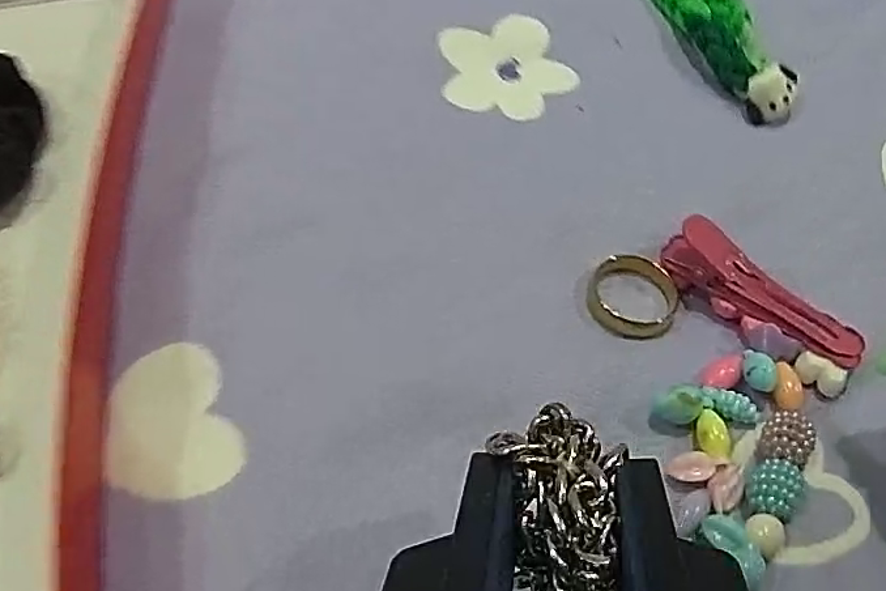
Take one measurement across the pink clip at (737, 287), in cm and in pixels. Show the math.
True size ~ 5.5 cm
Edges: (672, 237), (841, 366)
Apparent size = sqrt((841 - 672)**2 + (366 - 237)**2) = 213 px
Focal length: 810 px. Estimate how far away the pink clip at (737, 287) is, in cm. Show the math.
Depth = focal length * true size / apparent size = 810 * 5.5 / 213 = 20.9 cm
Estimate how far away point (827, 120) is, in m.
0.264
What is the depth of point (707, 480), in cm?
17.4
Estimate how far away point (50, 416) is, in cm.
15.3
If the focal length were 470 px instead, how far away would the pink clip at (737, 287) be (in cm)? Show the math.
Depth = focal length * true size / apparent size = 470 * 5.5 / 213 = 12.1 cm
